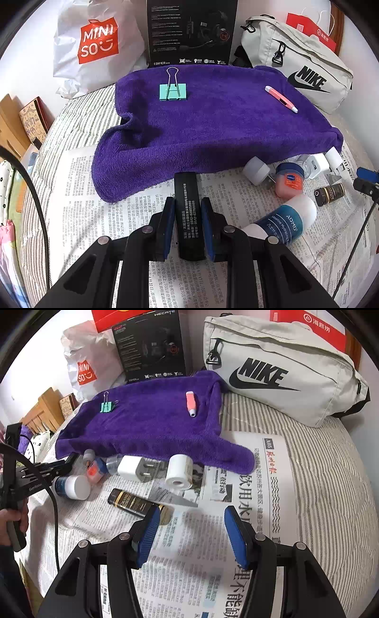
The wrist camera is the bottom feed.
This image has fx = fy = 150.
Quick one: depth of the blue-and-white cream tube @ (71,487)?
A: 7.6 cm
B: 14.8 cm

B

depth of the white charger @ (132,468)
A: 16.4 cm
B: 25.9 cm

A

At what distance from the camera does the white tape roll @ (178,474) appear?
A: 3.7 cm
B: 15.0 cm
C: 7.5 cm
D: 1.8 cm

B

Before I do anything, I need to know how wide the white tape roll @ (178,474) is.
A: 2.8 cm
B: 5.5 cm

A

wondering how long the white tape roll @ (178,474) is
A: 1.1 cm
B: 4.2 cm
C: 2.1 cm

B

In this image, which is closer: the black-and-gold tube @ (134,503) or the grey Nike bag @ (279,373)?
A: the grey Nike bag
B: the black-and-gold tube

B

